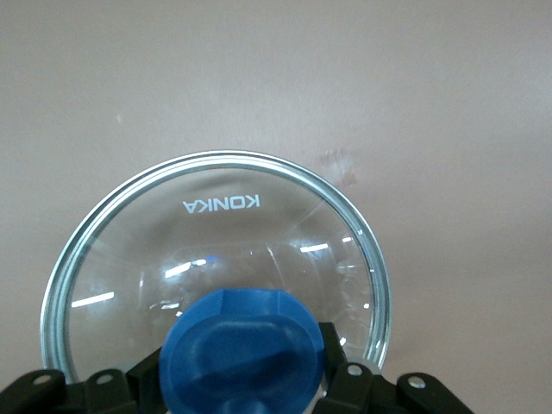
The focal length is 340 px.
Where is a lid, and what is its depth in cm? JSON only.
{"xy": [208, 222], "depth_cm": 18.5}
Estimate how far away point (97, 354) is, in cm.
17.3
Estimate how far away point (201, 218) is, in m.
0.18
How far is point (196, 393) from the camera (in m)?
0.11
